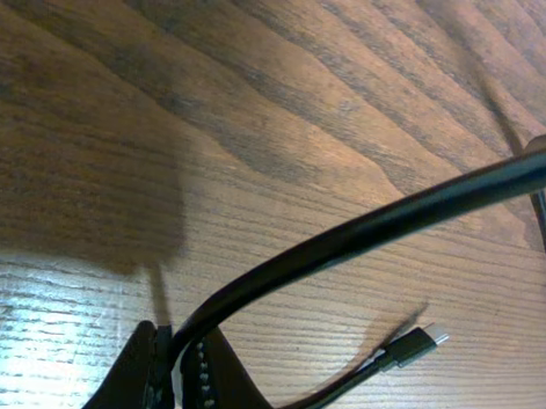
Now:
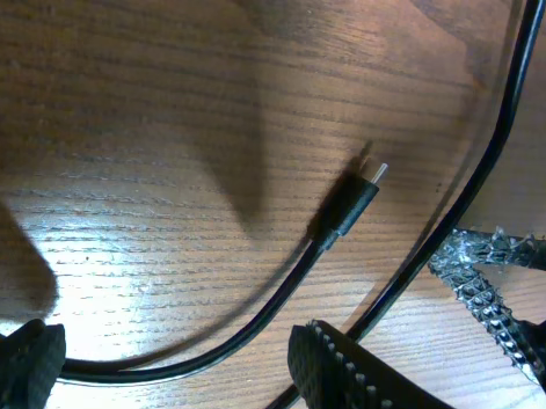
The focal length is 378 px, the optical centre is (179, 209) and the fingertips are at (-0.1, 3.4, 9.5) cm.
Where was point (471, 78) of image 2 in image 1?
[526, 243]
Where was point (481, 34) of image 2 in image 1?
[533, 217]
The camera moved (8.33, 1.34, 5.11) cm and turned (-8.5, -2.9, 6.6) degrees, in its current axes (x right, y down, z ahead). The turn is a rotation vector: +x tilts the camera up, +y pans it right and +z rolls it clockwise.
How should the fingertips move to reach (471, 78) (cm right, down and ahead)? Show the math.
Match in image 1: (526, 243)
Lens distortion: small
With the camera's turn undone = (526, 243) rotated by (8.5, 2.9, -6.6) degrees = (564, 144)
Parallax in x = 564 - 471 = 93 px
Pixels from centre = 564 - 179 = 385 px
Depth = (focal length · move right - pixels from centre · move ahead) / parallax = (378 · 8.33 - 385 · 5.11) / 93 = (3148.74 - 1967.35) / 93 = 1181.39 / 93 = 12.7 cm
Right of the camera ≈ 10.0 cm
Down from the camera ≈ -4.5 cm
Offset = (right, down, depth) - fingertips = (10.0, -4.5, 12.7) - (-0.1, 3.4, 9.5) = (10.1, -7.9, 3.2) cm
If I closed now, would that point be between the fingertips? no
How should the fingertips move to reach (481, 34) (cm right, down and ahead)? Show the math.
Match in image 1: (533, 217)
Lens distortion: small
With the camera's turn undone = (533, 217) rotated by (8.5, 2.9, -6.6) degrees = (572, 115)
Parallax in x = 572 - 481 = 91 px
Pixels from centre = 572 - 179 = 393 px
Depth = (focal length · move right - pixels from centre · move ahead) / parallax = (378 · 8.33 - 393 · 5.11) / 91 = (3148.74 - 2008.23) / 91 = 1140.51 / 91 = 12.5 cm
Right of the camera ≈ 10.1 cm
Down from the camera ≈ -5.9 cm
Offset = (right, down, depth) - fingertips = (10.1, -5.9, 12.5) - (-0.1, 3.4, 9.5) = (10.2, -9.3, 3.0) cm
If I closed now, would that point be between the fingertips? no
